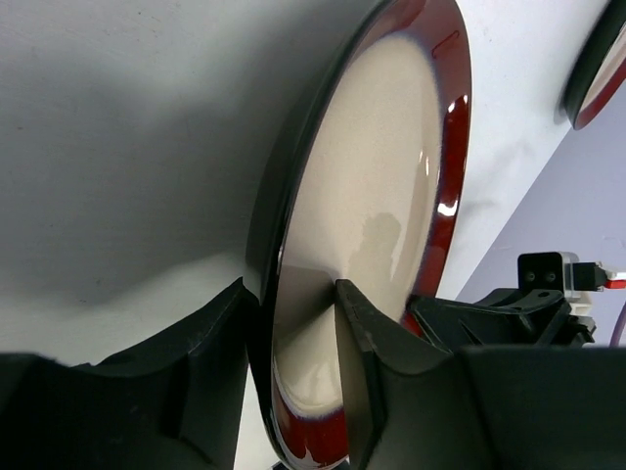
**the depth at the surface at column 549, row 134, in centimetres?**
That's 46.7 centimetres.

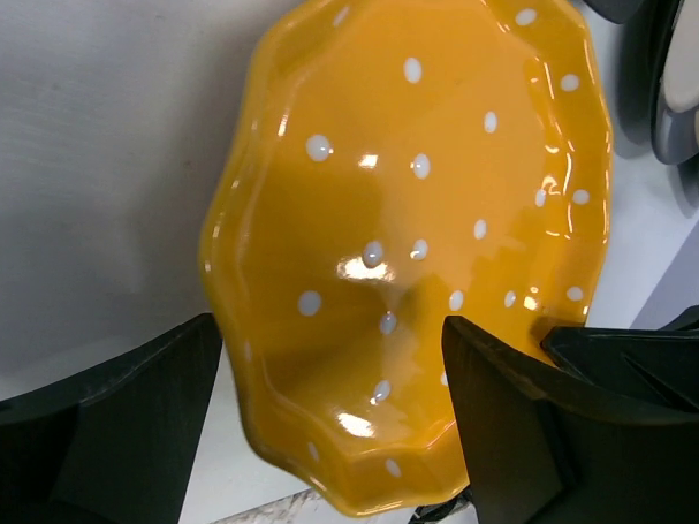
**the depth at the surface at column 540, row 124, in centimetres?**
That's 19.3 centimetres.

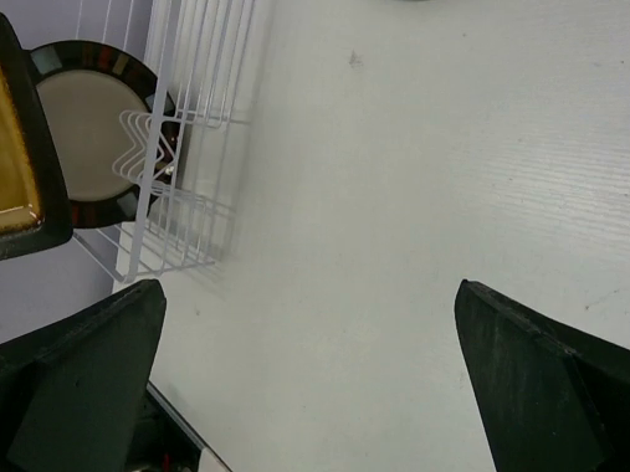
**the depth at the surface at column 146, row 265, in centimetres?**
That's 71.7 centimetres.

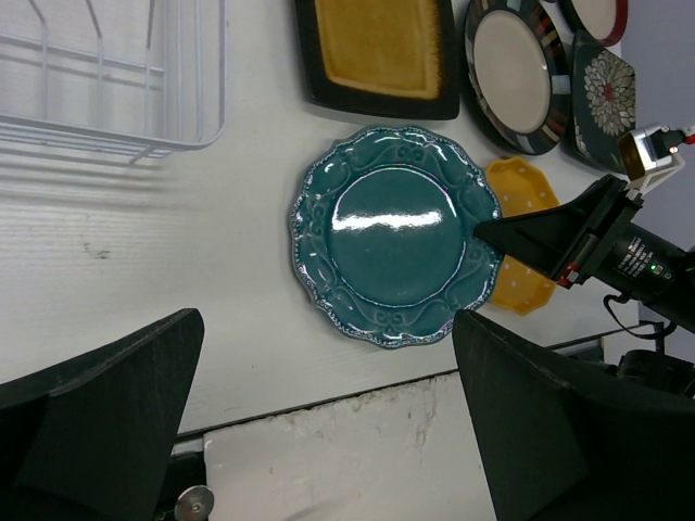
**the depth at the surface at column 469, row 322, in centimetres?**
That's 13.2 centimetres.

